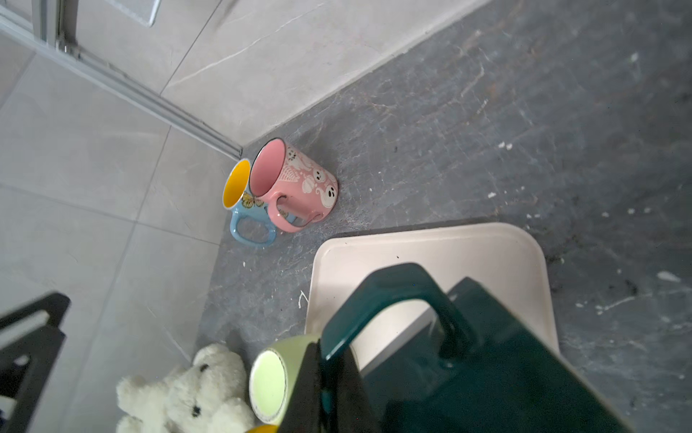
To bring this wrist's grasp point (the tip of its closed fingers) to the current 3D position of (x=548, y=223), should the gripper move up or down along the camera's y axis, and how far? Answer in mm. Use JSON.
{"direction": "up", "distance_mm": 44}

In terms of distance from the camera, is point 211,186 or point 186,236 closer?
point 186,236

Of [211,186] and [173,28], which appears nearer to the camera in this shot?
[173,28]

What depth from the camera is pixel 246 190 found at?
0.378 meters

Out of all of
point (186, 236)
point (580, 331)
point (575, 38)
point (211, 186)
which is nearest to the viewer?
point (580, 331)

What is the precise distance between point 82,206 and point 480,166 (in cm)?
74.4

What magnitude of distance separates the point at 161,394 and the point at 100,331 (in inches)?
9.96

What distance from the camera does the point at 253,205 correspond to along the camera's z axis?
0.395 m

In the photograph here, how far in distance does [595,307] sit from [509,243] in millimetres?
68

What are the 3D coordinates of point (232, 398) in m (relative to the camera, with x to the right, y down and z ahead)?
(-0.142, 0.248, 0.354)

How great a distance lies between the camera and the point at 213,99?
2.018 ft

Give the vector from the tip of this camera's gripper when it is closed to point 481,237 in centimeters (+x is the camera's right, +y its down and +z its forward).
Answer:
(15.3, -3.1, 14.9)

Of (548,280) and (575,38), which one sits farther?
(575,38)

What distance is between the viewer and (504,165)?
0.830ft

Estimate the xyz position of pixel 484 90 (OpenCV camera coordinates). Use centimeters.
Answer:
(18.6, -14.2, 29.2)

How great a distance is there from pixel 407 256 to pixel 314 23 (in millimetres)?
393

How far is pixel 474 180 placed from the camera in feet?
0.879

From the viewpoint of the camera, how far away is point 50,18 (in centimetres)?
43.4

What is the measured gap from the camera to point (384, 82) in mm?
411

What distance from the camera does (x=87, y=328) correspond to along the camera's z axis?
504 mm

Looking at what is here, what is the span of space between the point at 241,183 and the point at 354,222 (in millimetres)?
221

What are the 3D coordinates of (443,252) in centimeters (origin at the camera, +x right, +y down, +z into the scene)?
(12.3, 3.7, 26.4)

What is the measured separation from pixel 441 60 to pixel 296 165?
252 mm

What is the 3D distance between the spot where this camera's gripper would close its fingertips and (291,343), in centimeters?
18.3

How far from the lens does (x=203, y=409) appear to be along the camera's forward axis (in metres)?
0.356

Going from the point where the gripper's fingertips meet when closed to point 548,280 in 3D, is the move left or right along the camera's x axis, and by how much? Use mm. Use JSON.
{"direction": "right", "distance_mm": 186}

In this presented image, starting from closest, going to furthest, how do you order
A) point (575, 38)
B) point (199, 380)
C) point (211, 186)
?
point (575, 38)
point (199, 380)
point (211, 186)
